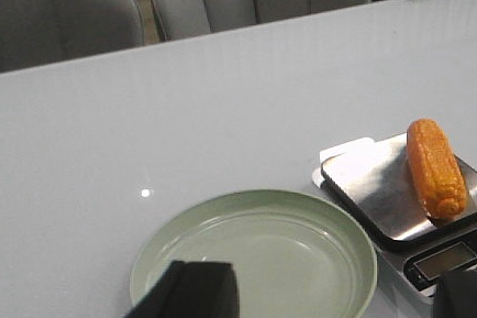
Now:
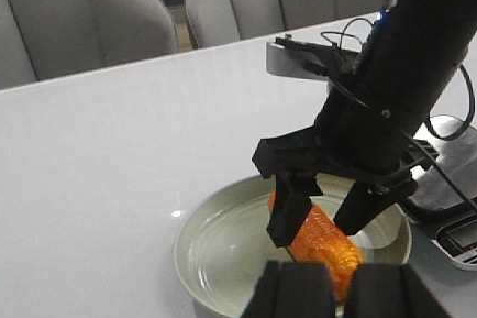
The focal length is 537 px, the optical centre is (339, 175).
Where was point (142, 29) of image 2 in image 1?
[105, 16]
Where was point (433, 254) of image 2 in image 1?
[400, 287]
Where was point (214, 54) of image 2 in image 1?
[183, 47]
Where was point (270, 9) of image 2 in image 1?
out of view
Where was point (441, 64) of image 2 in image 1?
moved
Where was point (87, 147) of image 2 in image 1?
[42, 154]
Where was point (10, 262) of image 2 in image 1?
out of view
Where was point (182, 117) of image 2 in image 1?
[145, 121]
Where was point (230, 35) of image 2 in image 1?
[199, 24]
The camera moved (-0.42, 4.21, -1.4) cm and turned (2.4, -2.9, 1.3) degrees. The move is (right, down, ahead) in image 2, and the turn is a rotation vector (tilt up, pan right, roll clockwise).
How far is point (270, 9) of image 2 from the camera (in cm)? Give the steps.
In image 1: out of view, so can't triangulate
Depth ~ 122.1 cm
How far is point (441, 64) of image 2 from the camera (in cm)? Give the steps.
In image 1: it moved, so can't triangulate
Depth ~ 33.1 cm
